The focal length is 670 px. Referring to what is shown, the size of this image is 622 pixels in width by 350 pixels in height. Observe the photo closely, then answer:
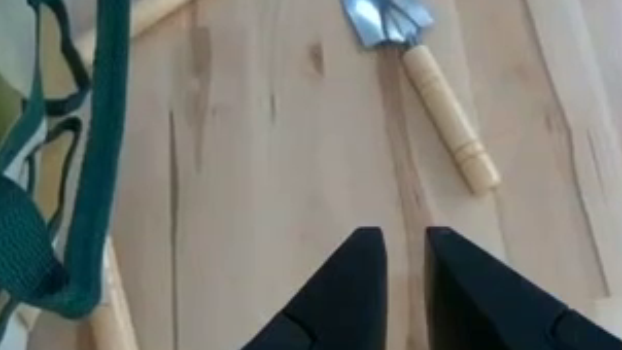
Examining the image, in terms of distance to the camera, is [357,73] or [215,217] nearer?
[215,217]

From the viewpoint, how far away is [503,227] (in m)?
0.370

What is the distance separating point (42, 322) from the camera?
1.061 ft

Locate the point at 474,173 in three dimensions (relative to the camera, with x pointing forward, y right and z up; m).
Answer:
(0.368, 0.091, 0.001)

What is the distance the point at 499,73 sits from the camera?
40.5 cm

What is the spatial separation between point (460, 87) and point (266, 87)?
0.116 metres

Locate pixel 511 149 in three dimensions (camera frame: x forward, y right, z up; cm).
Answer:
(38.8, 11.8, 1.5)

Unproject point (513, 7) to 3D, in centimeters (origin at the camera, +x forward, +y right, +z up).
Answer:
(42.4, 13.1, 10.9)

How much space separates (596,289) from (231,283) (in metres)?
0.198

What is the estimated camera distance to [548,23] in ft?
1.387

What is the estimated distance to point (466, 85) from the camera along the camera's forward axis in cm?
39.9

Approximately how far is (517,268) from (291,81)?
6.44 inches

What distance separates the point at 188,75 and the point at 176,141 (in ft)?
0.133

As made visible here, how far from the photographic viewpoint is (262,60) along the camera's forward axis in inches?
15.25

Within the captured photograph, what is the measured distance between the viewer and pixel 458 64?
40.3 centimetres

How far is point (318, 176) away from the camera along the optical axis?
1.204 ft

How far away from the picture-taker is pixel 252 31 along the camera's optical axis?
0.393 m

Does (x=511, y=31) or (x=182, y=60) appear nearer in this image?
(x=182, y=60)

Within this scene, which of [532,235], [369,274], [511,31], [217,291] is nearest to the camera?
[369,274]

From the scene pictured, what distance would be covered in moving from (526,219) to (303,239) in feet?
0.415

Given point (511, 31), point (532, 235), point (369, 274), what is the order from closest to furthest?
point (369, 274)
point (532, 235)
point (511, 31)

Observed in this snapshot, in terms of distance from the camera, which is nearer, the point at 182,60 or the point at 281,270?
the point at 281,270

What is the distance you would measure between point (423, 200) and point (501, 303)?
29.4cm
